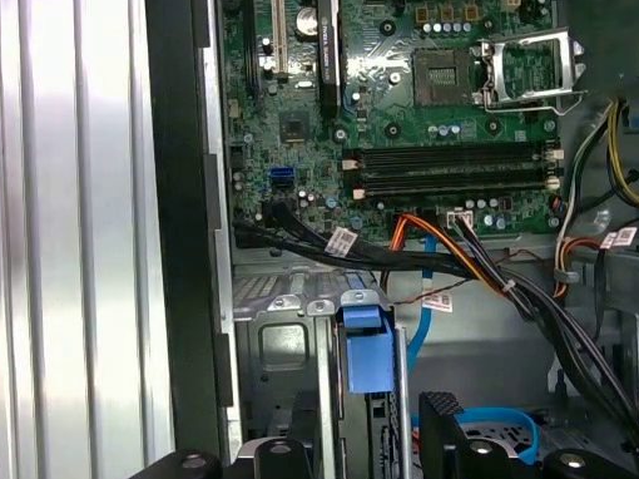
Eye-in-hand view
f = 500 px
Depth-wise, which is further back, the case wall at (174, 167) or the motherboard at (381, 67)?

The motherboard

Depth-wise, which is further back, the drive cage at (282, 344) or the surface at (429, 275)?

The drive cage at (282, 344)

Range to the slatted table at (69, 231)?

38.3 cm

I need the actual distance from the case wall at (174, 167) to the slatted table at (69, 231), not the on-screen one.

22.1 cm

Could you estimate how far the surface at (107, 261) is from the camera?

38.4 cm

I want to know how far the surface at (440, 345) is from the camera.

39.6 cm

